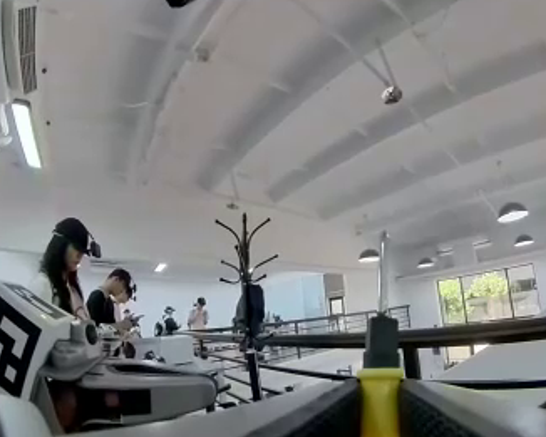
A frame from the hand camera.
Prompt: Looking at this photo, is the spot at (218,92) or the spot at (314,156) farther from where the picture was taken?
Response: The spot at (314,156)

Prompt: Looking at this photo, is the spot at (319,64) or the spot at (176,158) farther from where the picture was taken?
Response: The spot at (176,158)

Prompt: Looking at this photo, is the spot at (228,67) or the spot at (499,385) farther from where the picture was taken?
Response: The spot at (228,67)

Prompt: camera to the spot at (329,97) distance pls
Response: 353 centimeters

